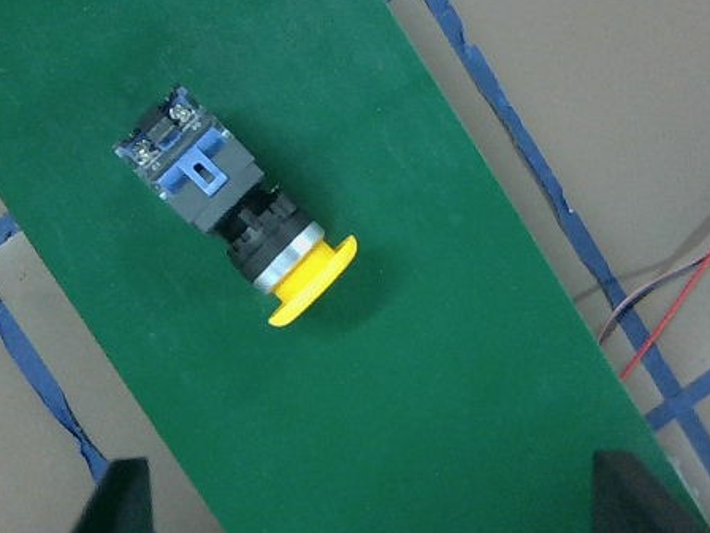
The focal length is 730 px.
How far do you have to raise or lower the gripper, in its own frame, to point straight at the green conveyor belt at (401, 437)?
31 mm down
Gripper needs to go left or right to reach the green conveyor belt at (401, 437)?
right
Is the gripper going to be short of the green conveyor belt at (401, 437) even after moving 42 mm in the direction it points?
yes
